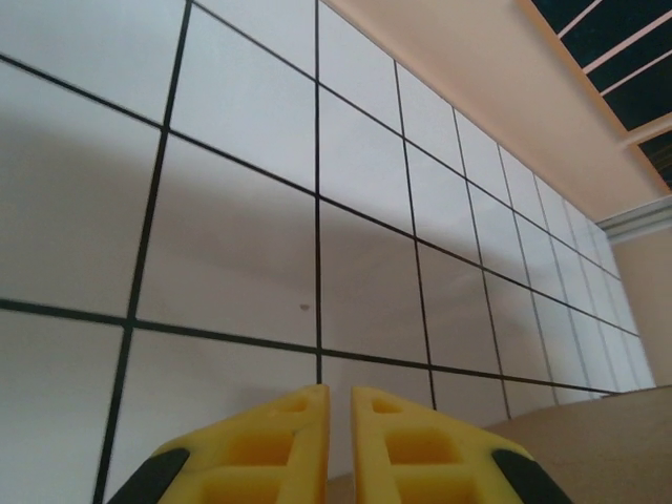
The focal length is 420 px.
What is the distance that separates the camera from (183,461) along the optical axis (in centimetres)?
6.1

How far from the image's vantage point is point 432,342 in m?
0.30

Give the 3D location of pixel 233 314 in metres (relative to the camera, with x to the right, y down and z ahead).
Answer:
(-0.049, 0.029, 0.201)

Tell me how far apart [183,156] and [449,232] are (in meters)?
0.24

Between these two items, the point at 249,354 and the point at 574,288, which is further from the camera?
the point at 574,288

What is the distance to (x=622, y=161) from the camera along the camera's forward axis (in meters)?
0.64

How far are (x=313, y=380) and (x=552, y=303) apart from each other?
372mm

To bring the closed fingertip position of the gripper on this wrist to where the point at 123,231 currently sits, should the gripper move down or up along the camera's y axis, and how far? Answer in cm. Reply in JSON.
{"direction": "up", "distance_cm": 4.4}

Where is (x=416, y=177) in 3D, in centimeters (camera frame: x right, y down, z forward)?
(7.2, -6.7, 36.2)

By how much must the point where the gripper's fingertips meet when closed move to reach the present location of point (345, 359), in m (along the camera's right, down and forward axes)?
(0.005, 0.026, 0.146)

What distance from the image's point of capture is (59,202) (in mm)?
165

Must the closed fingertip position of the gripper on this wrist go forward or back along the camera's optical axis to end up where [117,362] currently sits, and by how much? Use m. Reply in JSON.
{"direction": "forward", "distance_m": 0.067}

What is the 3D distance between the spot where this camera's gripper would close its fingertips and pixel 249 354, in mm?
115

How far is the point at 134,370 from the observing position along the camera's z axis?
0.16 metres

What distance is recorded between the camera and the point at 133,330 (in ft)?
0.55

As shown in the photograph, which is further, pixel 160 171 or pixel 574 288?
pixel 574 288

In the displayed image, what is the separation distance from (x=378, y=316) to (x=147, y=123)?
174mm

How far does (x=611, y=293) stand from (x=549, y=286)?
0.851ft

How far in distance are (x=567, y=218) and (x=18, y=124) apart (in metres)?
0.68

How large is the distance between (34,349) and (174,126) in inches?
4.85

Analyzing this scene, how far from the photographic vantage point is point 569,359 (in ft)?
1.51

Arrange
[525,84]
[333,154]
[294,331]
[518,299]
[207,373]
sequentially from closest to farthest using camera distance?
[207,373], [294,331], [333,154], [518,299], [525,84]

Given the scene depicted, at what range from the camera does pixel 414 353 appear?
28.2cm

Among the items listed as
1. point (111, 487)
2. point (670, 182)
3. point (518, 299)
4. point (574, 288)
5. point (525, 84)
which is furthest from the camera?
point (670, 182)

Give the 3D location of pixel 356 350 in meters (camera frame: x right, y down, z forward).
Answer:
(0.013, 0.057, 0.248)

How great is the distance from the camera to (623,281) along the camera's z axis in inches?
30.77

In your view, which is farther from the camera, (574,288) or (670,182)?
(670,182)
